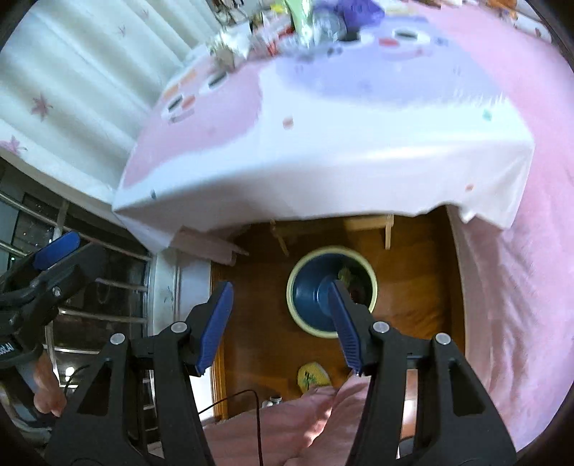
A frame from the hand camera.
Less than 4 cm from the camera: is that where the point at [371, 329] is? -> No.
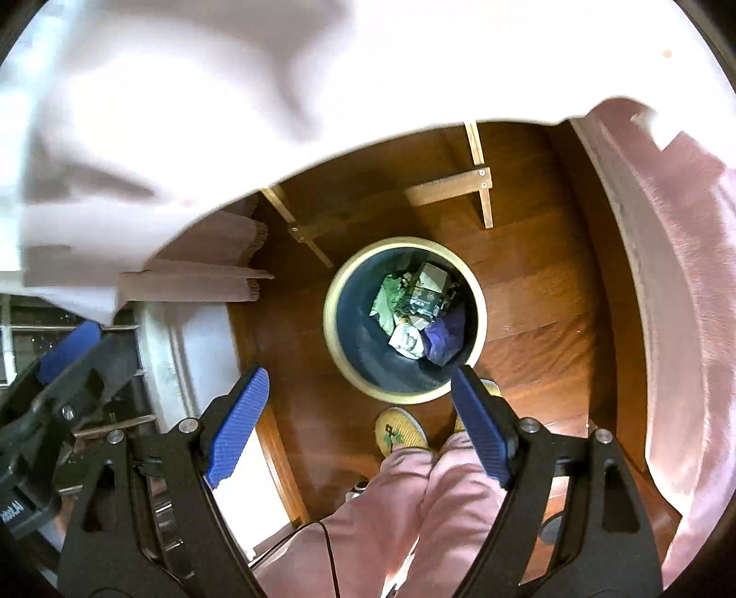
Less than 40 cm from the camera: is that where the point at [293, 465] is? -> No.
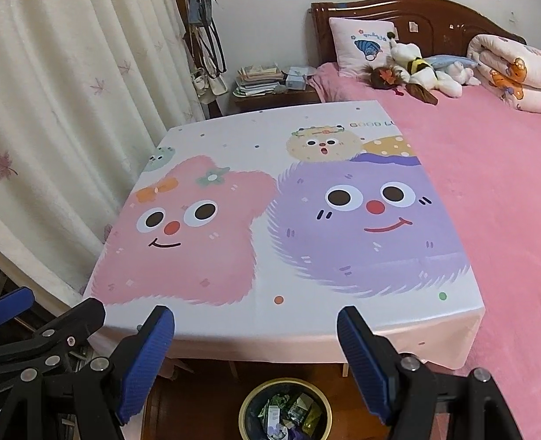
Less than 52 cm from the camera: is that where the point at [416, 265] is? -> Yes.
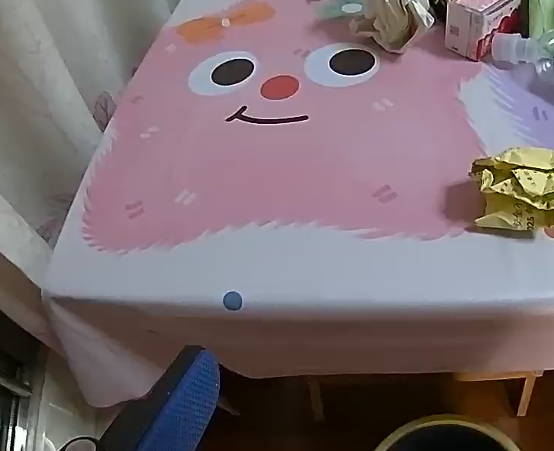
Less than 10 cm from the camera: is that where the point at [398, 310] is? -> No.
